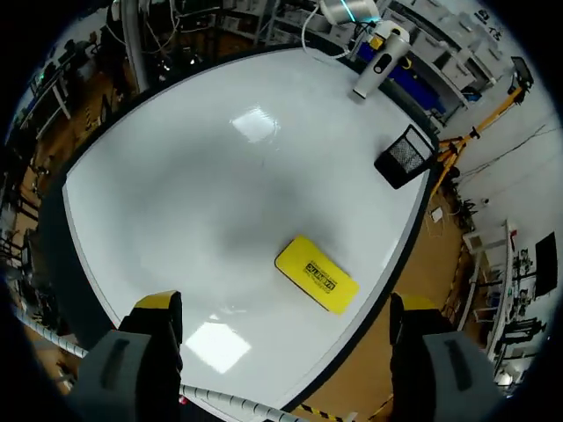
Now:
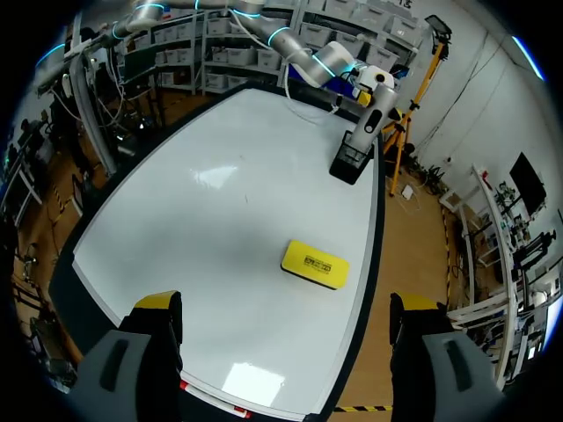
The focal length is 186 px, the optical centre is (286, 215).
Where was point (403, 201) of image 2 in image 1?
[429, 222]
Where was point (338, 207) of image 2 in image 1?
[371, 211]
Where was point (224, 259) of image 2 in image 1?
[211, 229]
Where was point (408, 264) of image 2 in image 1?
[410, 286]
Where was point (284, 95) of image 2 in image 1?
[348, 66]
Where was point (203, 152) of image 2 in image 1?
[235, 95]
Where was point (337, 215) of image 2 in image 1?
[366, 220]
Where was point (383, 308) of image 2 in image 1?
hidden
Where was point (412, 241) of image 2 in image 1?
[422, 265]
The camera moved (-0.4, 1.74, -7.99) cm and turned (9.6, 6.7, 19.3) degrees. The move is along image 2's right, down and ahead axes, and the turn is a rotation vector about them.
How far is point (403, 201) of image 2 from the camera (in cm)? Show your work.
Same point in image 1: (429, 222)
Lens distortion: too large to triangulate
Depth by eye ≈ 166.9 cm
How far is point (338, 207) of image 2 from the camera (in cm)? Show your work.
Same point in image 1: (371, 211)
Lens distortion: too large to triangulate
Depth by eye ≈ 39.0 cm
